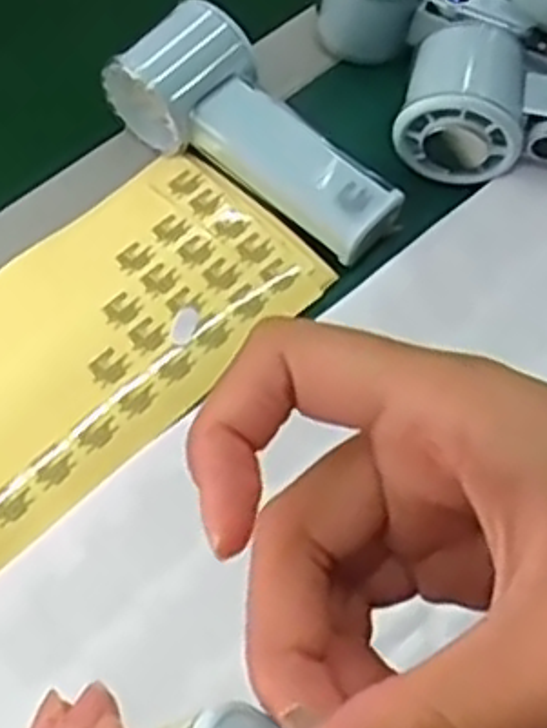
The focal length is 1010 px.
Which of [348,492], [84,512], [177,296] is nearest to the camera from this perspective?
[348,492]

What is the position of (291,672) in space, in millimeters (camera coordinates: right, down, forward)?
(3, 59, 205)

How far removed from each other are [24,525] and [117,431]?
5.2cm

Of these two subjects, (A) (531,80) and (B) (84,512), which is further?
(A) (531,80)

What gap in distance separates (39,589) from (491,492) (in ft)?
0.80

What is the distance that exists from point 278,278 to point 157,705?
0.19 metres

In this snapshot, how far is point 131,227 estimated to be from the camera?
0.47 m

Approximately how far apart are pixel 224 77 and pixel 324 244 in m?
0.10

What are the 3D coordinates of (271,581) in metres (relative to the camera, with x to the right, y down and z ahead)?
(-0.001, 0.044, 0.212)

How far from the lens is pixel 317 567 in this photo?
0.21m

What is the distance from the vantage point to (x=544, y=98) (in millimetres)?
461

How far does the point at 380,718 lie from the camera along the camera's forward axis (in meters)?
0.19

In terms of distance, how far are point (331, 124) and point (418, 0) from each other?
3.35 inches

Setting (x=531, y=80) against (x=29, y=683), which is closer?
(x=29, y=683)

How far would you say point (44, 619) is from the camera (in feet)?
1.26

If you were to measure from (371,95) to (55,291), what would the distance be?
0.681 ft

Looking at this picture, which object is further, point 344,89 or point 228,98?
point 344,89

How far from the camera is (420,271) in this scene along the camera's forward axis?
44.9cm

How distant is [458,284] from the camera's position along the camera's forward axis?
45.2cm

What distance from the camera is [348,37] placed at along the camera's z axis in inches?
20.46

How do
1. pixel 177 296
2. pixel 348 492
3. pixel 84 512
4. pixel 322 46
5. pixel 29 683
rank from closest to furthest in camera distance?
1. pixel 348 492
2. pixel 29 683
3. pixel 84 512
4. pixel 177 296
5. pixel 322 46

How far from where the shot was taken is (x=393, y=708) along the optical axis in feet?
0.62

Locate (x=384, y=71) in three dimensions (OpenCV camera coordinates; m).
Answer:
(0.059, -0.155, 0.526)
